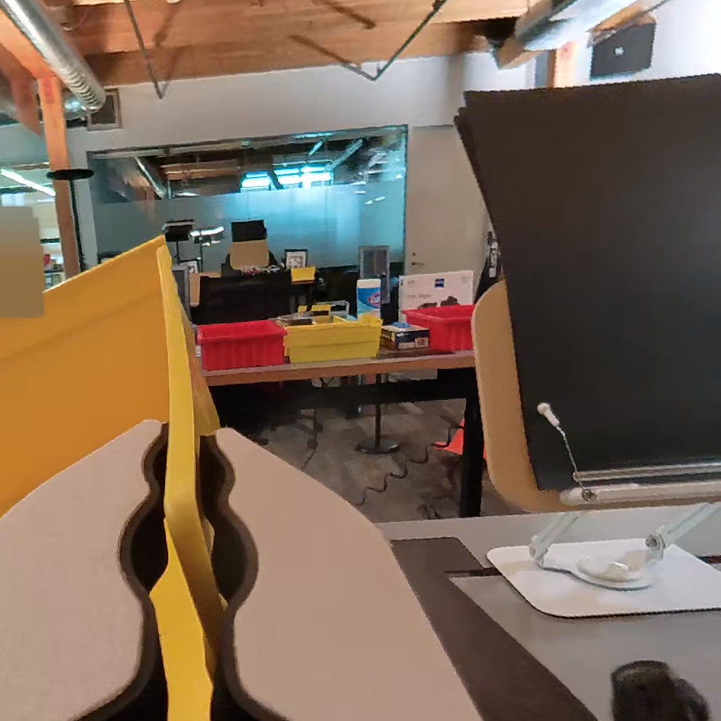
Operator: Need the closer of the spot at (629,201) and the spot at (610,454) to the camera.
Robot: the spot at (610,454)
Operator: Need the closer of the spot at (149,381) and the spot at (678,246) to the camera.
Robot: the spot at (149,381)
Operator: Need the closer of the spot at (483,511) and the spot at (649,435) to the camera.
Robot: the spot at (649,435)
Operator: How far into the scene is the spot at (601,366), counting from the camera in inches?
Robot: about 28.2 inches
